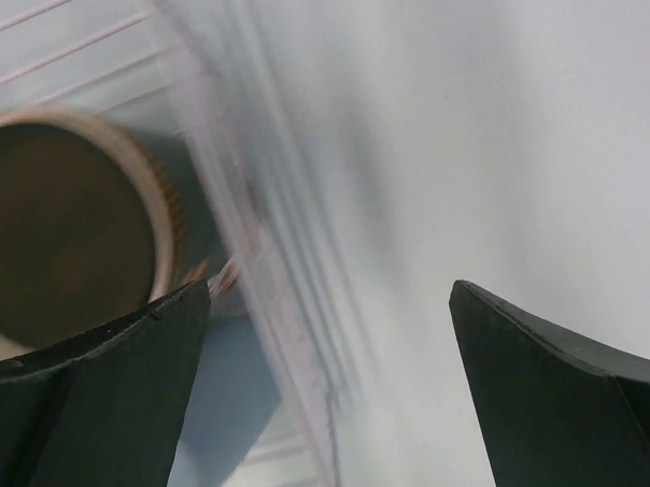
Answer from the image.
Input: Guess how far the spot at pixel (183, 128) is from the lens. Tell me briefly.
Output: Around 288 mm.
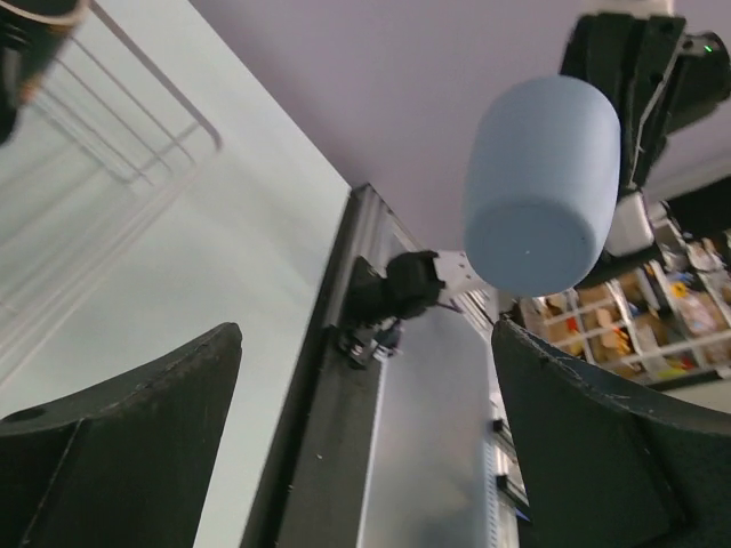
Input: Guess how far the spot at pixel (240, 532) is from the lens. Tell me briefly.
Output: Around 413 mm.
